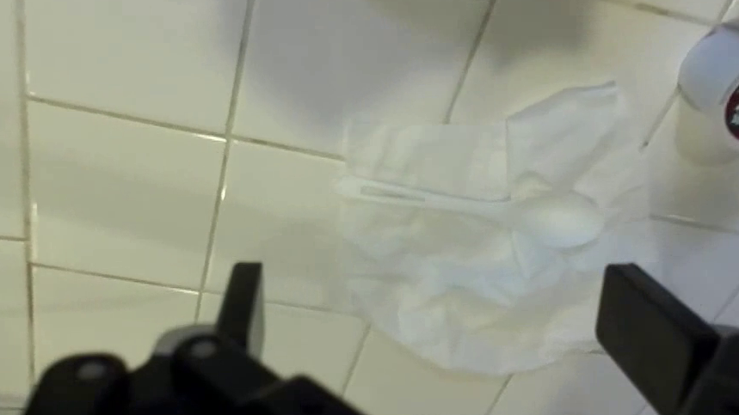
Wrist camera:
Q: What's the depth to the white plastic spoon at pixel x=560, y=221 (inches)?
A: 14.3 inches, roughly.
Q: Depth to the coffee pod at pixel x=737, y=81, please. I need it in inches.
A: 11.2 inches from the camera.
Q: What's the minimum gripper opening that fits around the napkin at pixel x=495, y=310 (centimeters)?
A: Approximately 18.0 centimeters.
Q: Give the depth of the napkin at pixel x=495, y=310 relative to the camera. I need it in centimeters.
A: Around 40.7 centimeters.
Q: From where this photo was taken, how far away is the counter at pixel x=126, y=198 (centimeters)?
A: 35.4 centimeters or so.
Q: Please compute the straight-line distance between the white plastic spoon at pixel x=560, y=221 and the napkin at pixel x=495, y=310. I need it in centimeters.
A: They're about 7.7 centimeters apart.
